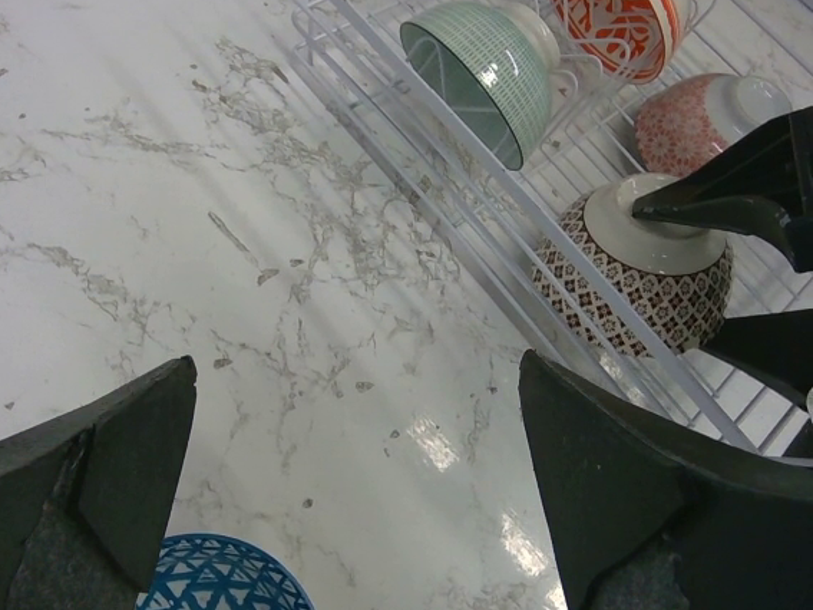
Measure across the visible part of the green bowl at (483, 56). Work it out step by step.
Actual size ~ 8.7 cm
Edge pixels: (441, 5), (548, 119)
Size in pixels = sqrt((548 - 441)**2 + (119 - 5)**2) = 156 px
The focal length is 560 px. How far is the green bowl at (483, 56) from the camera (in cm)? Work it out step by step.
Depth = focal length * actual size / size in pixels = 560 * 8.7 / 156 = 31.2 cm
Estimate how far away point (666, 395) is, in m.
0.375
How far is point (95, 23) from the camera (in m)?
0.399
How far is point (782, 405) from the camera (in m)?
0.391
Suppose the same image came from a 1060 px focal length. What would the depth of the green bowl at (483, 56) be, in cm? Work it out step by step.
Depth = focal length * actual size / size in pixels = 1060 * 8.7 / 156 = 59.1 cm
